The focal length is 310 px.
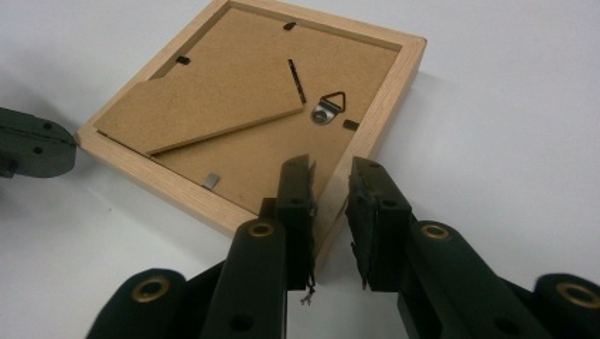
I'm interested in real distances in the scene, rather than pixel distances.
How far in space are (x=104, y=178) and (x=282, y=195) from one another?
12.5 centimetres

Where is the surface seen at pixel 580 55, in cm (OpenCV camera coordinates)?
(15.5, -6.3, 16.9)

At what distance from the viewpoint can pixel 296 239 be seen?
7.6 centimetres

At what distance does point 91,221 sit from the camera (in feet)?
0.483

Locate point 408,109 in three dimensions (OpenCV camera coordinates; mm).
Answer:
(57, -31, 162)

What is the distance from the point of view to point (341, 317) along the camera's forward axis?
11.7 centimetres

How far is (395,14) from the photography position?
0.200m

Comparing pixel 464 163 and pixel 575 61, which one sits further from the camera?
pixel 575 61

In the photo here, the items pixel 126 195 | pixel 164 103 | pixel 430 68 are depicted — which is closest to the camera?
pixel 164 103

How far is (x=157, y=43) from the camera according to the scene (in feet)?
0.689

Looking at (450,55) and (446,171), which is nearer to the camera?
(446,171)

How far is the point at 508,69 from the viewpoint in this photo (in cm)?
16.9

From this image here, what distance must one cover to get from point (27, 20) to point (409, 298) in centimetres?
32.4

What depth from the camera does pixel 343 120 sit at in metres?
0.119

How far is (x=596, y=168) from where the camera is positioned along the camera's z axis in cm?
13.6

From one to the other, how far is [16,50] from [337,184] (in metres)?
0.264

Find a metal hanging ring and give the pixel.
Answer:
(329,108)
